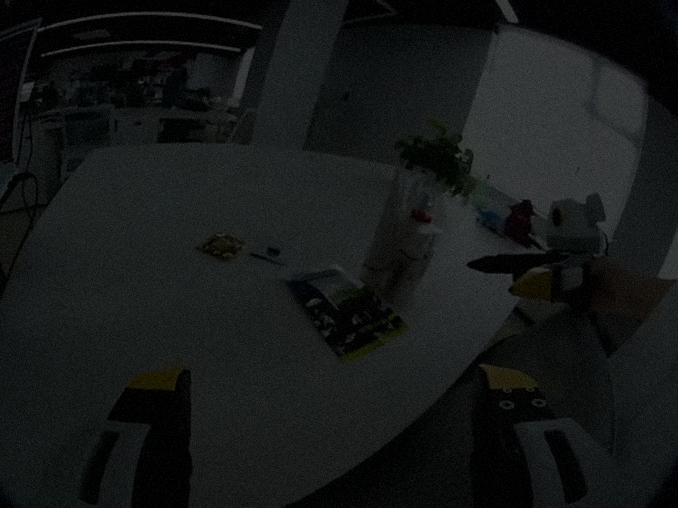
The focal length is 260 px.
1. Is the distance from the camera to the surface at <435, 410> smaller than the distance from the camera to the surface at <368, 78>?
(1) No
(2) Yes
(2) Yes
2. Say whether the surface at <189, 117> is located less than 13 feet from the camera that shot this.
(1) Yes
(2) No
(1) Yes
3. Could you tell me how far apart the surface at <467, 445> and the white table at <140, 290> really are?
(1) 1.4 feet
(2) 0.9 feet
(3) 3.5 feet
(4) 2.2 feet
(1) 1.4 feet
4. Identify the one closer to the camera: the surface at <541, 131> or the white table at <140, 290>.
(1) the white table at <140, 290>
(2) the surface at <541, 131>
(1) the white table at <140, 290>
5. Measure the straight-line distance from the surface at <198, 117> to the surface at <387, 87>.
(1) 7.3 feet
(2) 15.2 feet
(1) 7.3 feet
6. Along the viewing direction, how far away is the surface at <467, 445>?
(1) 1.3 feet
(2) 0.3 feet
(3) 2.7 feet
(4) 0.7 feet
(4) 0.7 feet
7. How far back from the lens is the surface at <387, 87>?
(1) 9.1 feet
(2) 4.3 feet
(1) 9.1 feet
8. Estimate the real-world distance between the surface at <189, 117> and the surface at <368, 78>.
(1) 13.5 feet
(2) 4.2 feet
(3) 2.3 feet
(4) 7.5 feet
(4) 7.5 feet
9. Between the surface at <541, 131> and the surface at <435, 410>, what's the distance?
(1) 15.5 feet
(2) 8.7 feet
(2) 8.7 feet
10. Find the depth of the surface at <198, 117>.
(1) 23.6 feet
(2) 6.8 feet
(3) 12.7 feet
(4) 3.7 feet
(2) 6.8 feet
